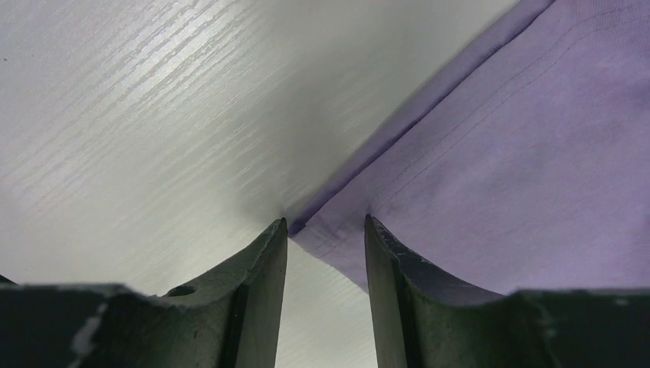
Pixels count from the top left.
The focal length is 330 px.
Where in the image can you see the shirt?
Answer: [499, 153]
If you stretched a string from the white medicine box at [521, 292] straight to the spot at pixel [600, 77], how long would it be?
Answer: not visible
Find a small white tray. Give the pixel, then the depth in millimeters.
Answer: small white tray not visible
